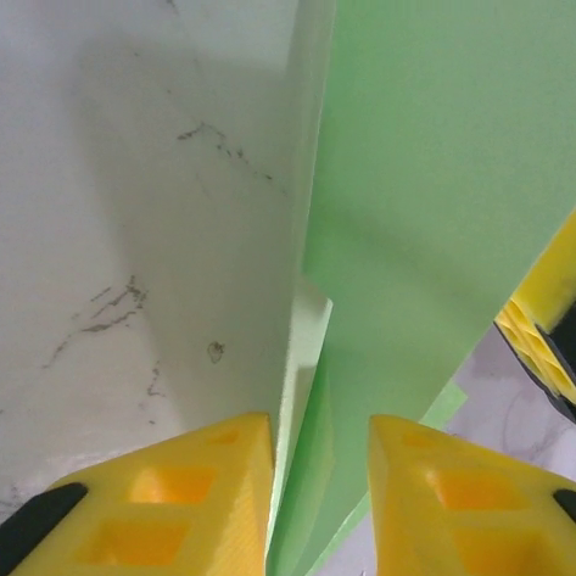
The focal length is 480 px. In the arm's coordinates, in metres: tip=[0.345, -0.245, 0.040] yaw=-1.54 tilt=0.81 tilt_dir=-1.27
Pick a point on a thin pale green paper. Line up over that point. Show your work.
Thin pale green paper: at (476, 115)
Going straight down, the gripper lands at: (233, 384)
Error right in the picture ~ 0.029 m
Error up in the picture ~ 0.061 m
Picture right, in the arm's axes = (cos(yaw), sin(yaw)) = (cos(-1.54), sin(-1.54)) = (0.031, -1.000)
Picture up, in the arm's axes = (-sin(yaw), cos(yaw)) = (1.000, 0.031)
Move = error right * picture right + error up * picture up = 0.029 * (0.031, -1.000) + 0.061 * (1.000, 0.031) = (0.062, -0.027) m
Goal = tip + move = (0.345, -0.245) + (0.062, -0.027) = (0.407, -0.272) m
Length of the move = sqrt(0.062**2 + (-0.027)**2) = 0.068 m
Lined up already (within 0.02 m)? 0.068 >= 0.02, so no
